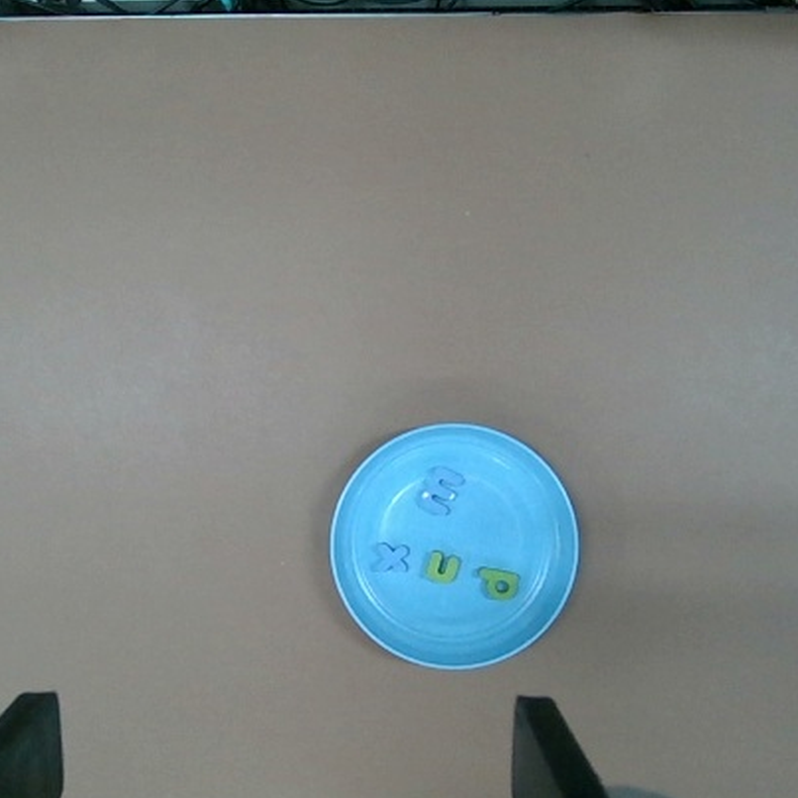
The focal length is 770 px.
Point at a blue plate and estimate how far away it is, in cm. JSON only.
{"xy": [454, 541], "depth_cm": 64.2}
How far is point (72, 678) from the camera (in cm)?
66.2
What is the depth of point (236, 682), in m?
0.656
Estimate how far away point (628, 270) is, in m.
0.640
